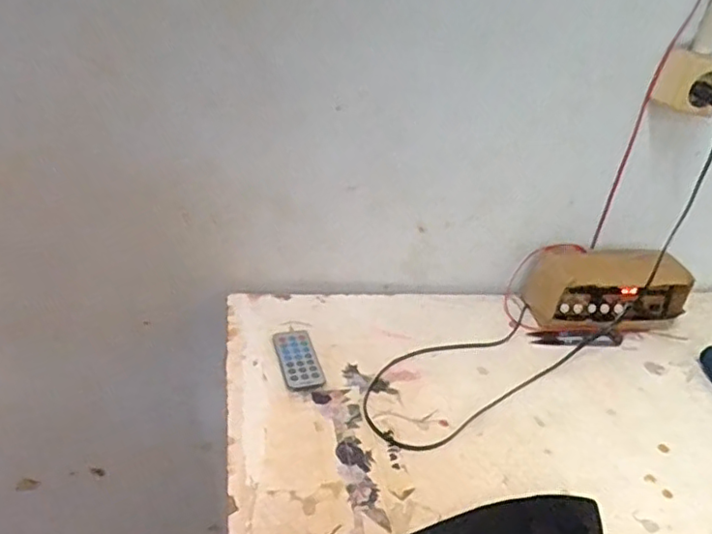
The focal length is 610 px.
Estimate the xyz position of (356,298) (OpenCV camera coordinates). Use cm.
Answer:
(0.1, 3.8, 74.1)

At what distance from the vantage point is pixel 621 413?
2.073ft

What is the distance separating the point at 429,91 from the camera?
0.65 meters

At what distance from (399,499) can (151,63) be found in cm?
40.3

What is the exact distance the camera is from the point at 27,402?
0.77 meters

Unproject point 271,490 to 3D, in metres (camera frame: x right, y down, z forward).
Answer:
(-0.070, 0.186, 0.508)

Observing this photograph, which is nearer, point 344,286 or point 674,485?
point 674,485

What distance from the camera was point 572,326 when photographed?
28.89 inches

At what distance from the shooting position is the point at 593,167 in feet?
2.36

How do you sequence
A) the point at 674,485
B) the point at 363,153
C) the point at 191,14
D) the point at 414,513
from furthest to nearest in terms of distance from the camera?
the point at 363,153 → the point at 674,485 → the point at 414,513 → the point at 191,14

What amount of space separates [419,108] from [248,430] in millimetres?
371

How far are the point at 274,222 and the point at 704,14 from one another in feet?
1.66

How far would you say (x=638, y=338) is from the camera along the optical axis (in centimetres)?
73.6

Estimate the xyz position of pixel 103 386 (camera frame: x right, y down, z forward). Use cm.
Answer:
(-31.9, 15.1, 77.3)

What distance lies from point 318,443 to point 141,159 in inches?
12.70

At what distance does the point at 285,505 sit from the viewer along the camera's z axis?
49.9cm

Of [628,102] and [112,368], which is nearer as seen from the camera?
[628,102]

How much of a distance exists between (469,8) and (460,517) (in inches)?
18.89

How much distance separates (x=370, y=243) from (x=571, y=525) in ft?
1.23

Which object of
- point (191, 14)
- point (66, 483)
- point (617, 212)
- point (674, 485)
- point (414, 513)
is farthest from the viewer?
point (66, 483)

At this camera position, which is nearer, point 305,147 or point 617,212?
point 305,147

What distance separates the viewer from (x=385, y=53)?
603mm

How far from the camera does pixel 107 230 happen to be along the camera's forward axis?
0.65m
